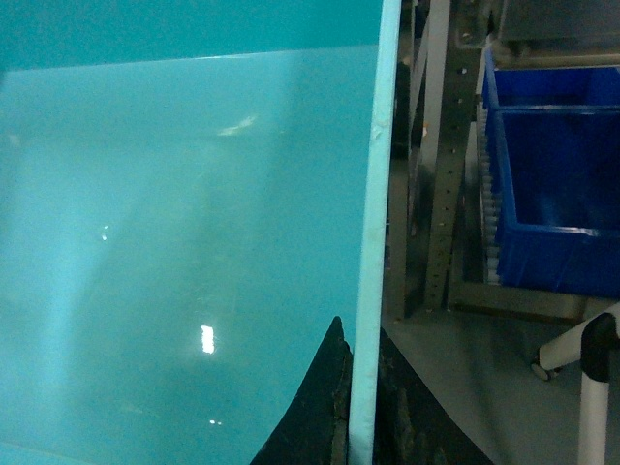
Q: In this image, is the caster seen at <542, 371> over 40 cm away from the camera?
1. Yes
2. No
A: 1
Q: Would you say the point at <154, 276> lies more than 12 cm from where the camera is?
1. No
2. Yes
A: 2
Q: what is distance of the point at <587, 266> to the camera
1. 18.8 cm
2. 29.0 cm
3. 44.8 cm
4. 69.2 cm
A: 4
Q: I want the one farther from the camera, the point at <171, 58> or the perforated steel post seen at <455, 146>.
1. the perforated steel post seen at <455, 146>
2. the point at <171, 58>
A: 1
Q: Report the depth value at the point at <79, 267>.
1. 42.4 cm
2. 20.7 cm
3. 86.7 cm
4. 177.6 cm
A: 2
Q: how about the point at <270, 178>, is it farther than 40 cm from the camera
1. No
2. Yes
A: 1
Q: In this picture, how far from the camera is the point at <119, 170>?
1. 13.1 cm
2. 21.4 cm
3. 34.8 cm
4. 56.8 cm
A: 2
